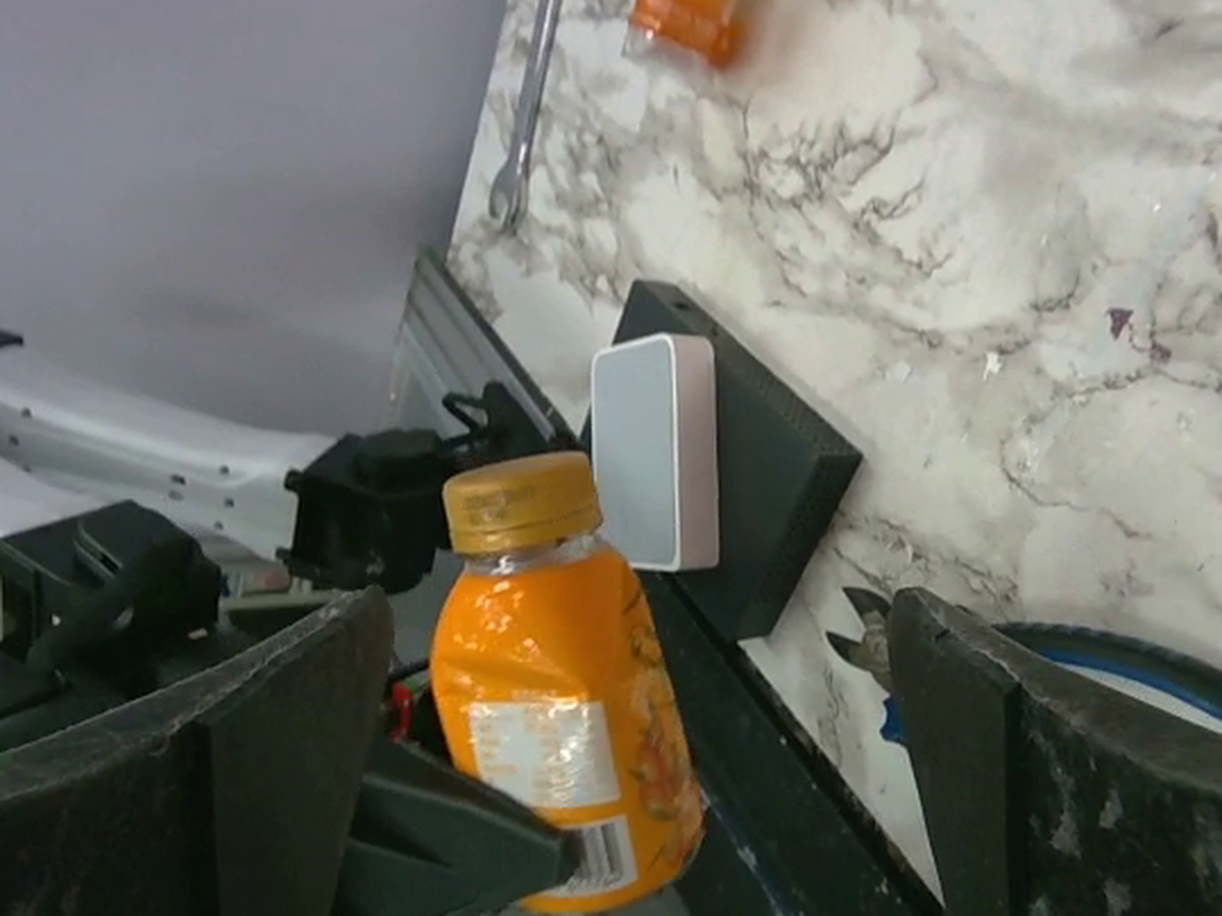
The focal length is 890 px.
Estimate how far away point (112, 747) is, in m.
0.083
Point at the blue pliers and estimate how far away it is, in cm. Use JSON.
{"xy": [1211, 690], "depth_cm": 24.0}
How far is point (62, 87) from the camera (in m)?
0.561
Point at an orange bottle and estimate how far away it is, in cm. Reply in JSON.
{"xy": [552, 683], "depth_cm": 21.4}
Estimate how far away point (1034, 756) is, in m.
0.087
